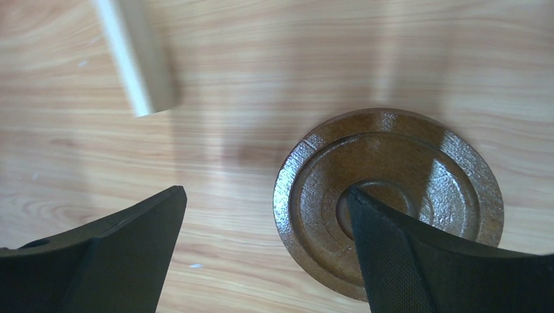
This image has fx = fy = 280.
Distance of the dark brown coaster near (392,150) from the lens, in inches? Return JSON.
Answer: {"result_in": 5.1}
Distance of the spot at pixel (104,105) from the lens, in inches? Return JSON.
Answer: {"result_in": 7.5}
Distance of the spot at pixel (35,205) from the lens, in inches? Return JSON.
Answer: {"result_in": 10.0}
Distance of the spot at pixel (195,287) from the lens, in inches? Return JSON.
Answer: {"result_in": 8.6}
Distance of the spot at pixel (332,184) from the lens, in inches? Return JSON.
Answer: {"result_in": 5.7}
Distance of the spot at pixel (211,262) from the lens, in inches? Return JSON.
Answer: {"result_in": 8.1}
